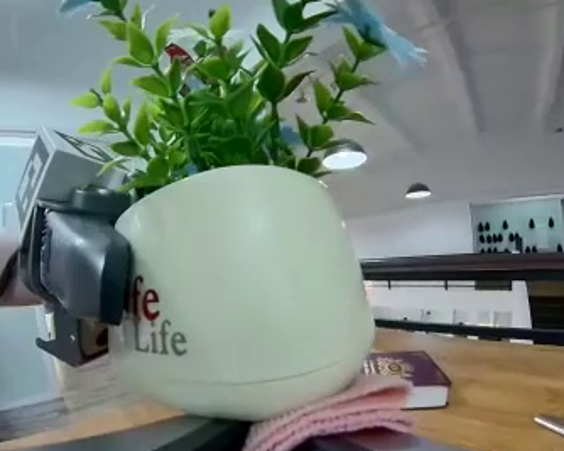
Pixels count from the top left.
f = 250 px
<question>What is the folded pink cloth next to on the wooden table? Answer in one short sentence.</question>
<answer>The pink cloth is next to a dark-covered book.</answer>
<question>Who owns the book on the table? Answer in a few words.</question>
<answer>Can't tell from the photo.</answer>
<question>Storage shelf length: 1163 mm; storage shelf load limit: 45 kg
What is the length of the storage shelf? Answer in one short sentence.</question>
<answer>The storage shelf is 1163 mm long.</answer>
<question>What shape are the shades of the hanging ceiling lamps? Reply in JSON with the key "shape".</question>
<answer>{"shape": "dome"}</answer>
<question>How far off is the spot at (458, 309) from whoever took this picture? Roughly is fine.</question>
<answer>4.2 m</answer>
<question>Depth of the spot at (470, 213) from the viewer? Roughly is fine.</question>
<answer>5.2 m</answer>
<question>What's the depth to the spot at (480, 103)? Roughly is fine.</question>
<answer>3.8 m</answer>
